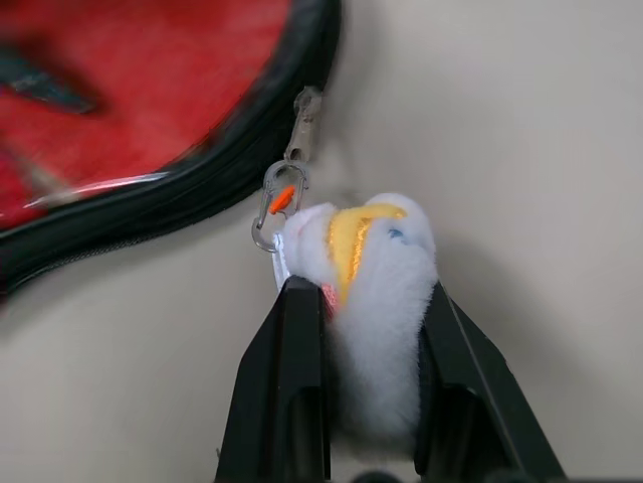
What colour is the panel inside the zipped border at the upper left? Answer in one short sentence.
The panel is red.
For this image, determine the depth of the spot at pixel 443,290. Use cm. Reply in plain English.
It's 7.3 cm away.
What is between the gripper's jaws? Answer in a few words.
A small plush toy.
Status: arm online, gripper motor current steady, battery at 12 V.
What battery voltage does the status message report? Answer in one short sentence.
The battery is reported at 12 V.
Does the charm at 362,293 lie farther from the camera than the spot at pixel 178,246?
nope
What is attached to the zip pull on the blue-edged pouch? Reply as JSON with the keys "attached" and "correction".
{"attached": "a metal clip with a plush toy", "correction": "the pouch's edge is black, not blue"}
